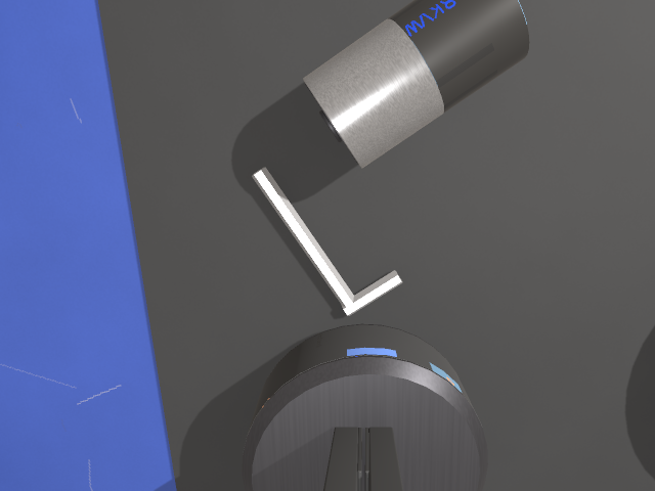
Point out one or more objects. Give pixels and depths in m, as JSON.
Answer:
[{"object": "battery", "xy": [416, 70], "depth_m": 0.127}, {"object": "hex key", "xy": [317, 253], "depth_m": 0.169}]

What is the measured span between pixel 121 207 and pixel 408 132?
107 mm

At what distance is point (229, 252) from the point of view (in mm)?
175

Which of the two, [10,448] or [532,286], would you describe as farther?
[10,448]

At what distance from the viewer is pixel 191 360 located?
185 millimetres

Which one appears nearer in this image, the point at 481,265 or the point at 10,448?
the point at 481,265

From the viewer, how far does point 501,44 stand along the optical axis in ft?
0.42

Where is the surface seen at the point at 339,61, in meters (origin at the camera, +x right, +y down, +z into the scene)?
(0.004, -0.053, 0.134)

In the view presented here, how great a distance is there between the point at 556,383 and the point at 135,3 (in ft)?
0.69

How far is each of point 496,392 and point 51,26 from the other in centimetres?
21.0

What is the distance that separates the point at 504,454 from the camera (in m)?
0.19

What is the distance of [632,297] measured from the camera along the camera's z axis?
174 millimetres

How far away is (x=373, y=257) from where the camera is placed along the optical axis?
6.84 inches

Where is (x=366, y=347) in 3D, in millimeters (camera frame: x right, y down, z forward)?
(13, 34, 156)

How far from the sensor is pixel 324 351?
0.16m

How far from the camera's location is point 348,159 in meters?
0.17

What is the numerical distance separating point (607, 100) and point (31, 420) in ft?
0.83
